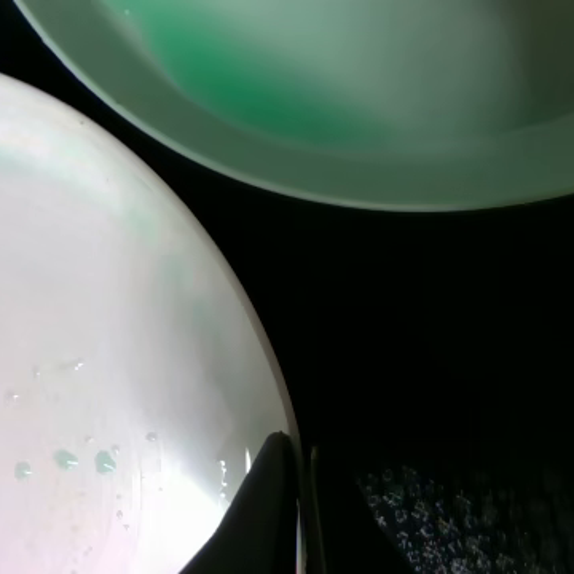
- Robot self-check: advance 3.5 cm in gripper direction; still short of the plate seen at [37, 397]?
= No
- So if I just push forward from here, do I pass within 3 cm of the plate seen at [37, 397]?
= No
